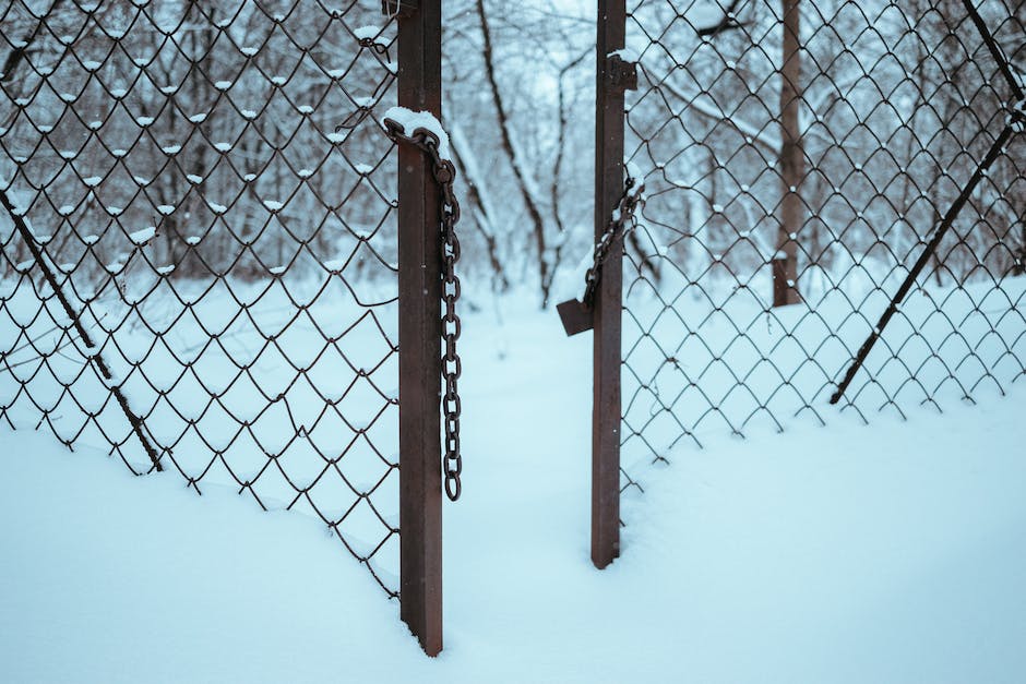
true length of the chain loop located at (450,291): 46.0 centimetres
